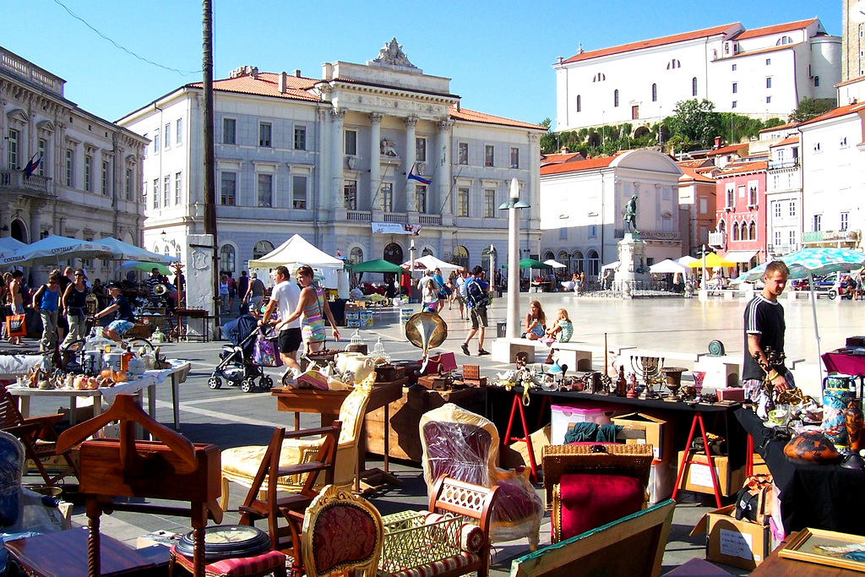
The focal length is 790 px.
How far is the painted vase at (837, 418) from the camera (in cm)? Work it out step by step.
Edge pixels: (839, 388), (836, 446)
Real size ≈ 34.8 cm
Apparent size = √((839 - 836)² + (446 - 388)²) = 58 px
Depth = focal length × real size / apparent size = 790 × 34.8 / 58 = 474.0 cm
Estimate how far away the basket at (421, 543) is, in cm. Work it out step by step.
Edge pixels: (381, 550), (461, 550)
Real size ≈ 37.4 cm
Apparent size = 461 - 381 = 80 px
Depth = focal length × real size / apparent size = 790 × 37.4 / 80 = 369.3 cm
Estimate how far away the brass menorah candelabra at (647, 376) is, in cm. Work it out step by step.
Edge pixels: (647, 356), (647, 398)
Real size ≈ 35.7 cm
Apparent size = 398 - 356 = 42 px
Depth = focal length × real size / apparent size = 790 × 35.7 / 42 = 671.5 cm
